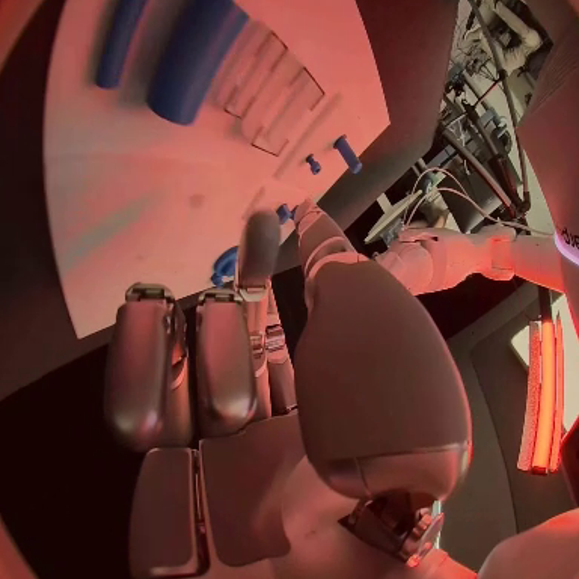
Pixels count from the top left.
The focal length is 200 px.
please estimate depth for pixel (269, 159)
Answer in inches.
8.0 in
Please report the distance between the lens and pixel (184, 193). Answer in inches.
6.6 in
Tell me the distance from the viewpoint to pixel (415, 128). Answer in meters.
0.348 m
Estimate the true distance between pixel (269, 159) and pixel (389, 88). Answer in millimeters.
188 mm
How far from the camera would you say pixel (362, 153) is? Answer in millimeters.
322 mm
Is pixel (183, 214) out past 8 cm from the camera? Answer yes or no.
yes
